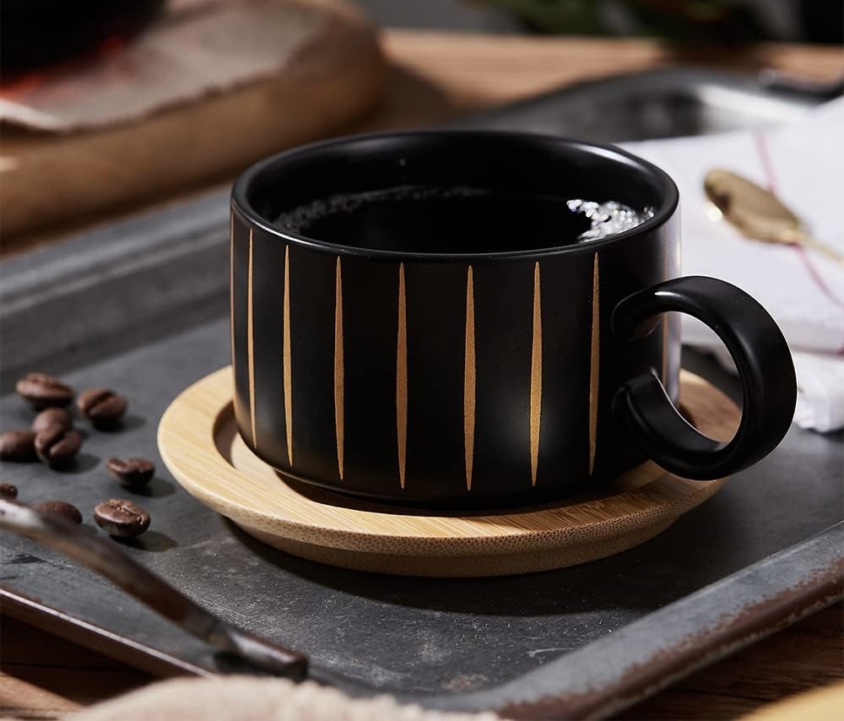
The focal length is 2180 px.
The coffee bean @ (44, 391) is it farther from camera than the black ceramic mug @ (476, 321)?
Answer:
yes
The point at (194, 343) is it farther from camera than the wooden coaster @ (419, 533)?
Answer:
yes
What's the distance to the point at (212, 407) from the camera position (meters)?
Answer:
about 0.480 m
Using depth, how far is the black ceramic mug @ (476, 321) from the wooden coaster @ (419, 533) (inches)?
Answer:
about 1.7 in
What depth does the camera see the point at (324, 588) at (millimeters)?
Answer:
about 430 mm
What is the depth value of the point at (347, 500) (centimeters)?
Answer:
about 43.8 cm
